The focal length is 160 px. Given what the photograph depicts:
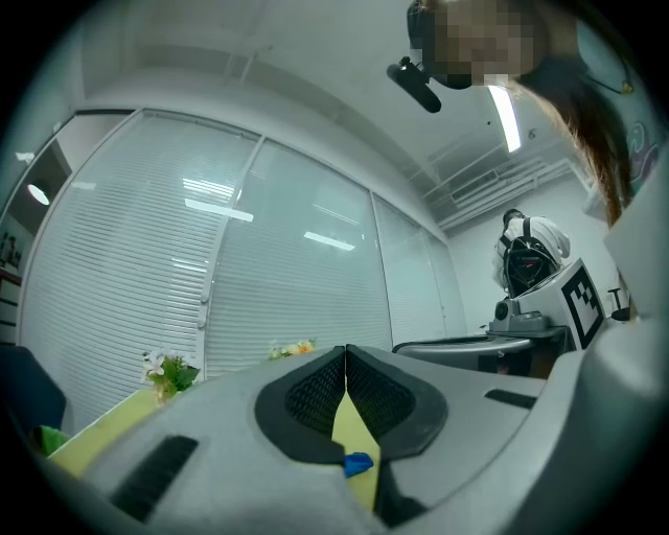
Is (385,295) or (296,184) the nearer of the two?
(296,184)

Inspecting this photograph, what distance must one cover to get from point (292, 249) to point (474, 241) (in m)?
3.121

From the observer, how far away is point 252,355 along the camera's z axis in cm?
54.6

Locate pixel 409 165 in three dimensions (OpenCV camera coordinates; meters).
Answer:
(1.121, -1.644, 2.162)

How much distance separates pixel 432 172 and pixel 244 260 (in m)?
2.908

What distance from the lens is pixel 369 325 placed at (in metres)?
0.936

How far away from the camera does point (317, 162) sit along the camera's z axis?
116.2 cm

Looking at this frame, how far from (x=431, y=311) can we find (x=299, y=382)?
1741mm

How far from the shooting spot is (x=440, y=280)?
6.134ft

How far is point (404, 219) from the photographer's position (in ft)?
5.695

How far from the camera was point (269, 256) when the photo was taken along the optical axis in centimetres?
72.0

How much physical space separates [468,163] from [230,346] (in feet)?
11.568

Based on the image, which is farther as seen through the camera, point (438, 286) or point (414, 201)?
point (414, 201)

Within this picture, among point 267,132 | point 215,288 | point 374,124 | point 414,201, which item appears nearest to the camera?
point 215,288

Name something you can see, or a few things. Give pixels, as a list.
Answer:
- blue towel (359, 462)

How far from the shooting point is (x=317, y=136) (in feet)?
4.218

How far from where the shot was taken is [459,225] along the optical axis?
2630 mm

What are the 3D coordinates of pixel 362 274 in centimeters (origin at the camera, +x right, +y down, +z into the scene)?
(15.1, 4.5, 103.9)
